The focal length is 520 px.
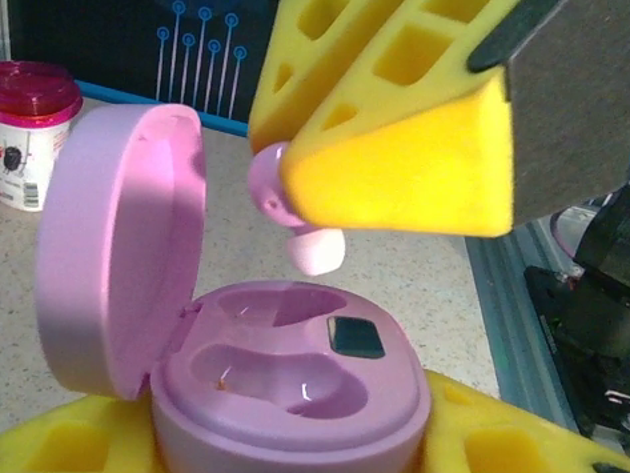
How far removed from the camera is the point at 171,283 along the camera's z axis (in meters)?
0.10

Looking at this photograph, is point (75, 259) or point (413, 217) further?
point (413, 217)

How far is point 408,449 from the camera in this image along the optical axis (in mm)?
65

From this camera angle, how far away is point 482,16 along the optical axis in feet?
0.24

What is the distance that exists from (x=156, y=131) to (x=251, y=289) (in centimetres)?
3.3

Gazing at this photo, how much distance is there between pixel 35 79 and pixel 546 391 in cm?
48.2

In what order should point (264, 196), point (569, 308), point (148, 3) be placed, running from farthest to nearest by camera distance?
point (148, 3)
point (569, 308)
point (264, 196)

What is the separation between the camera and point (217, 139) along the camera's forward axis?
0.65 m

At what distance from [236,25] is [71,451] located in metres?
0.68

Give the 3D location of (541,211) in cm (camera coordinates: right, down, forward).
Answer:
(4.0, -0.5, 9.5)

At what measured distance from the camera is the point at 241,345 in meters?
0.08

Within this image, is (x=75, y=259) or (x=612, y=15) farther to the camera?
(x=612, y=15)

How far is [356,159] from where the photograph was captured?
8.2cm

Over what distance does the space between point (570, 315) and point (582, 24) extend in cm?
42.9

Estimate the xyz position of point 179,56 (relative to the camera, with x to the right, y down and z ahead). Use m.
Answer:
(-0.188, -0.249, 0.697)

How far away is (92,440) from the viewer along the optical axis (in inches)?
2.61

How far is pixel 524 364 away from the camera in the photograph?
0.44 m

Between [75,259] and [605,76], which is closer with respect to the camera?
[75,259]

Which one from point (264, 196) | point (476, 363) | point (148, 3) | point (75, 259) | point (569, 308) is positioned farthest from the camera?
point (148, 3)

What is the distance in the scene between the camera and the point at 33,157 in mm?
409

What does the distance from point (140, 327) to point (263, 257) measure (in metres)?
0.39

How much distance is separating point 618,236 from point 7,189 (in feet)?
1.61

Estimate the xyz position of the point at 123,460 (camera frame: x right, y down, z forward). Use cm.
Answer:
(-2.3, 2.6, 6.0)
